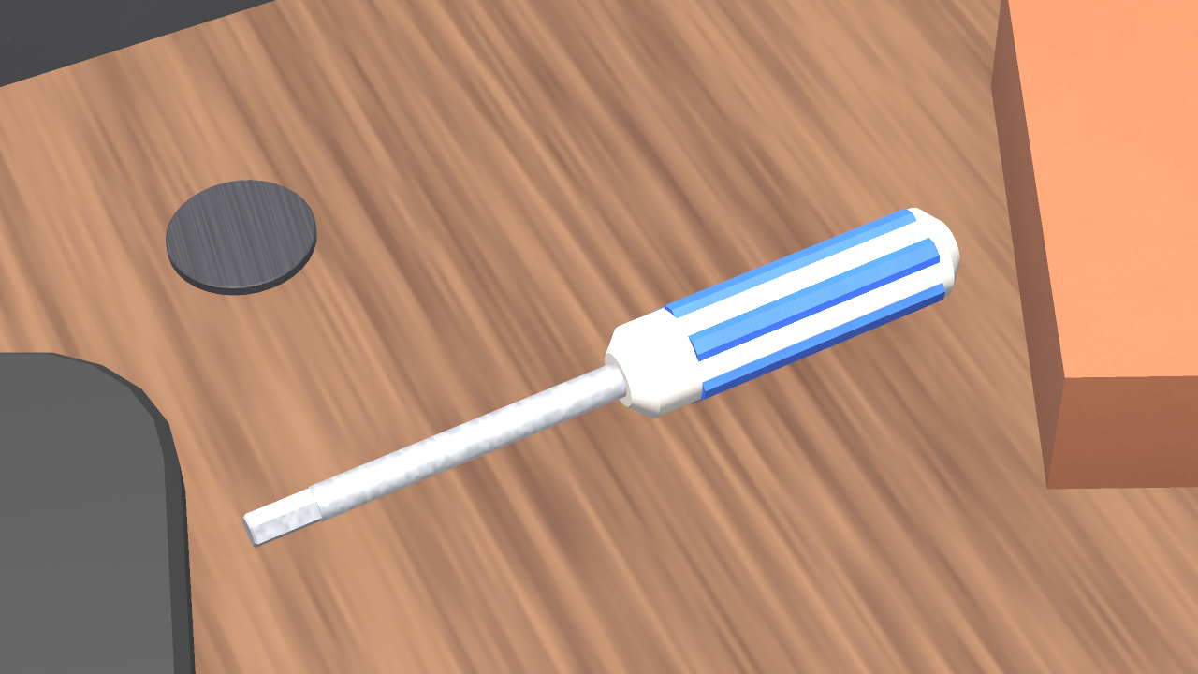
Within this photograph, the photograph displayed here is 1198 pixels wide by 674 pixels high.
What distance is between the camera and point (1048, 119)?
0.41 meters

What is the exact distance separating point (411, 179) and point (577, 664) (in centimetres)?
9.8

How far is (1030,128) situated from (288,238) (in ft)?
0.38

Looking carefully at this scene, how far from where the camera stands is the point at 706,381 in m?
0.40

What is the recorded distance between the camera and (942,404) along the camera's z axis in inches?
15.84

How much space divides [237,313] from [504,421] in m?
0.05

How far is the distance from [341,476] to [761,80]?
0.362 feet

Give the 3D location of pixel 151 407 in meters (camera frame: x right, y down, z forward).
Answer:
(-0.064, 0.010, 0.393)

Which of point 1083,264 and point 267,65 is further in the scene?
point 267,65

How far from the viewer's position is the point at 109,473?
38.4 cm

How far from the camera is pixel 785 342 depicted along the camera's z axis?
0.40 metres

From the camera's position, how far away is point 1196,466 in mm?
388

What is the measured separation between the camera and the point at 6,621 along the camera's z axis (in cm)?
36.7

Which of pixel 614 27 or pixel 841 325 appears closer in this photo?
pixel 841 325

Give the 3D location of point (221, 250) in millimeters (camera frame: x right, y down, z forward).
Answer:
(-58, -13, 424)

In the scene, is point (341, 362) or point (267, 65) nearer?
point (341, 362)

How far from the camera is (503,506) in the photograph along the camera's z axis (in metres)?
0.39
